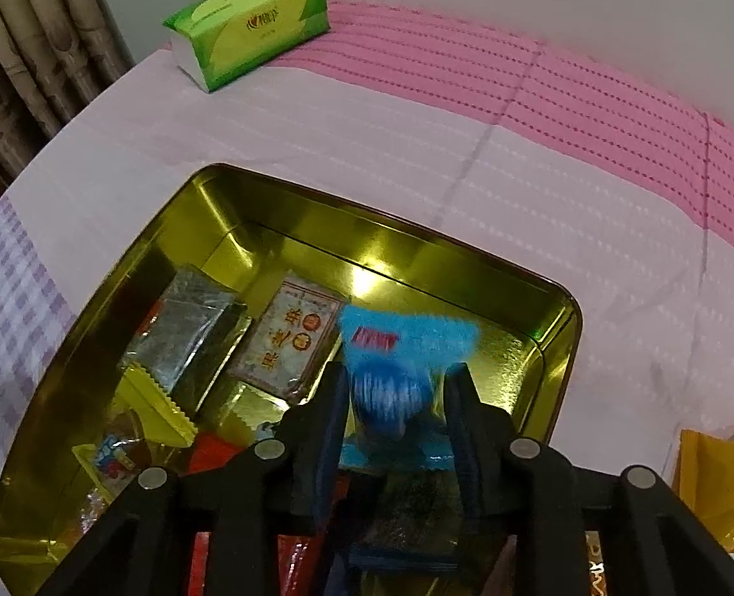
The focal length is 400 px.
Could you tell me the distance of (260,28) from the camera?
0.872 ft

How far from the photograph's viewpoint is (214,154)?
0.788 ft

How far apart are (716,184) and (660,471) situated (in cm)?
20.1

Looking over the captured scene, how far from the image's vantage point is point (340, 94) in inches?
10.09

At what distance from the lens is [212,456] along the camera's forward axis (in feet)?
0.421

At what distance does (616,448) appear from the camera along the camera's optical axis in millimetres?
131

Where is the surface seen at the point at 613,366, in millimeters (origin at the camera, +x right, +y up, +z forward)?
(108, -32, 148)

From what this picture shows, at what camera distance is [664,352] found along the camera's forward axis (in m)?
0.146

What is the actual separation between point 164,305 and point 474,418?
137 millimetres

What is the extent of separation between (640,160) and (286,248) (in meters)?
0.224

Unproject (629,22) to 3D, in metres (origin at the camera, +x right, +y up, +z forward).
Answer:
(0.208, 0.220, 0.205)

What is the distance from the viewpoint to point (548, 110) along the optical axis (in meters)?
0.227

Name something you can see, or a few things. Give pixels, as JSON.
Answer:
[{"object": "gold tin", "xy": [552, 344]}]

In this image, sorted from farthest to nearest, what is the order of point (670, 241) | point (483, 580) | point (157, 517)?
point (670, 241)
point (483, 580)
point (157, 517)

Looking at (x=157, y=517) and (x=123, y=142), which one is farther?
(x=123, y=142)

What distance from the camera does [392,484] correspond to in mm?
124

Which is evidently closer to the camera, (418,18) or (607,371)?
(607,371)
